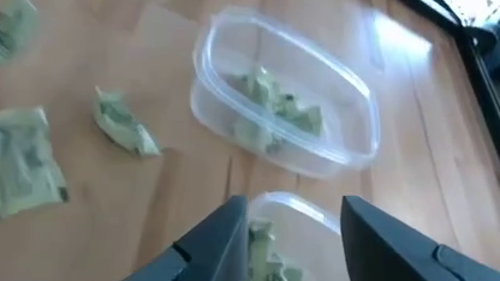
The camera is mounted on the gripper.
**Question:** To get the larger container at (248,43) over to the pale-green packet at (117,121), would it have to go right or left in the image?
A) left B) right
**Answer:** A)

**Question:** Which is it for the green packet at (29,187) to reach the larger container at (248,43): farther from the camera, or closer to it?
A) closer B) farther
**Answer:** B)

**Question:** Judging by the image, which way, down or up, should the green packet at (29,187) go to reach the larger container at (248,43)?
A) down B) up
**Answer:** B)

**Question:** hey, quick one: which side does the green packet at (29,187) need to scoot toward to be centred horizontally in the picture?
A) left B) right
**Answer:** B)

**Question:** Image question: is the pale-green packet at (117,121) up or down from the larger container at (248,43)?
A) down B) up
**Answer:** A)

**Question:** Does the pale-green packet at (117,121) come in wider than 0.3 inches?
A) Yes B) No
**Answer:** A)

